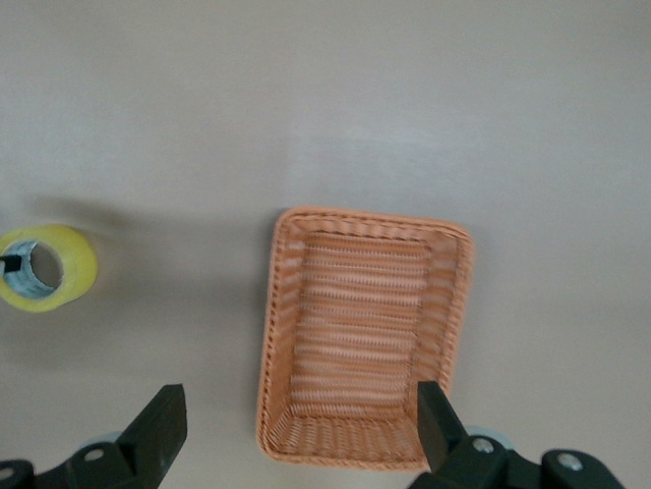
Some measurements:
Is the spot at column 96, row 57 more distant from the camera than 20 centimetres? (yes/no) Yes.
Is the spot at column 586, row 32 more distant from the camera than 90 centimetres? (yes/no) No.
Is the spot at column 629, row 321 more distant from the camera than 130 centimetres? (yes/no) No.
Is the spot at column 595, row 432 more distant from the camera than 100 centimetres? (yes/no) No.
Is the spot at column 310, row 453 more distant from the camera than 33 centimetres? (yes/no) Yes.
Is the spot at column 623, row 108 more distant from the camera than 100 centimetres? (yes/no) No.
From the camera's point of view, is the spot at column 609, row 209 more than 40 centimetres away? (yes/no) Yes.
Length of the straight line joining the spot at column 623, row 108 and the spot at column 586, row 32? Roughly 11.0 centimetres in a straight line.
